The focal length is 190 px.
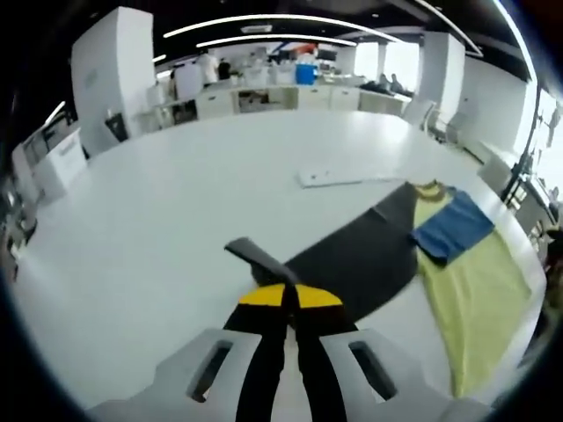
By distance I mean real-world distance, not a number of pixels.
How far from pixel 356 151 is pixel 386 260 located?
337 millimetres

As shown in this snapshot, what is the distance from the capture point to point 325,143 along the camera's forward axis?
19.71 inches

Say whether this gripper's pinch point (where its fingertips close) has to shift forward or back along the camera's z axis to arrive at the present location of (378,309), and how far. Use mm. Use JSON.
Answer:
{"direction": "forward", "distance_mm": 53}

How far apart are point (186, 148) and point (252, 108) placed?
3.762 metres

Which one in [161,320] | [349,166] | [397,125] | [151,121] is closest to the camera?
[161,320]

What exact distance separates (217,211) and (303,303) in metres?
0.252

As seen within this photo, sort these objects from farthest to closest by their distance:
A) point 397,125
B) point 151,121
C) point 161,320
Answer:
point 151,121 → point 397,125 → point 161,320

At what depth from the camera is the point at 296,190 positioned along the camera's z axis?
1.120ft

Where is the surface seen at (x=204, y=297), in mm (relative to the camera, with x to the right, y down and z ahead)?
(-101, 109, 190)

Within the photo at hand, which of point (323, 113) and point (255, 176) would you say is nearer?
point (255, 176)

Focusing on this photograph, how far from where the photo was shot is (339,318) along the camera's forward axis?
0.071 m

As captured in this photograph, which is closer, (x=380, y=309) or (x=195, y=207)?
(x=380, y=309)

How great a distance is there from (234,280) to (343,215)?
19.1cm

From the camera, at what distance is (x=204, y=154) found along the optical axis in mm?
460

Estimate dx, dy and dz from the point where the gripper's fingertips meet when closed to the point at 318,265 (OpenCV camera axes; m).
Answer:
(0.039, 0.021, 0.099)

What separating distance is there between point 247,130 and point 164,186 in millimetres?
343

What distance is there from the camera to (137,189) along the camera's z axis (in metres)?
0.353

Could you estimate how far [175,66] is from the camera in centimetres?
316.0

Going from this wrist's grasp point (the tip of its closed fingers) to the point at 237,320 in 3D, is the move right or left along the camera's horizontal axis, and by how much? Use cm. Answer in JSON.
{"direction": "left", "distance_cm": 2.0}

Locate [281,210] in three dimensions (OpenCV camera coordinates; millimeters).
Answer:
(-12, 5, 301)

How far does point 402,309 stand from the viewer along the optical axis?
173mm

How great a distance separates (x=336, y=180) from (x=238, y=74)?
16.604ft

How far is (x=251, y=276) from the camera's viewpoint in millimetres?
216

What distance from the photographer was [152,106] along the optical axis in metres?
1.480

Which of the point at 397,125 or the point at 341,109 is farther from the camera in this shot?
the point at 341,109

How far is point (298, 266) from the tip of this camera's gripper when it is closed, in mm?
100

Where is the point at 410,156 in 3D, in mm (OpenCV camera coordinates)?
(380, -157, 478)
